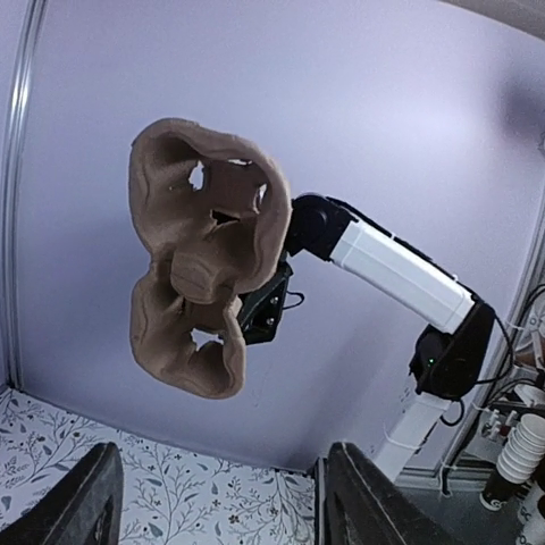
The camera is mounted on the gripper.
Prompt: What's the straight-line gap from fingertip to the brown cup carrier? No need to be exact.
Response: 178 millimeters

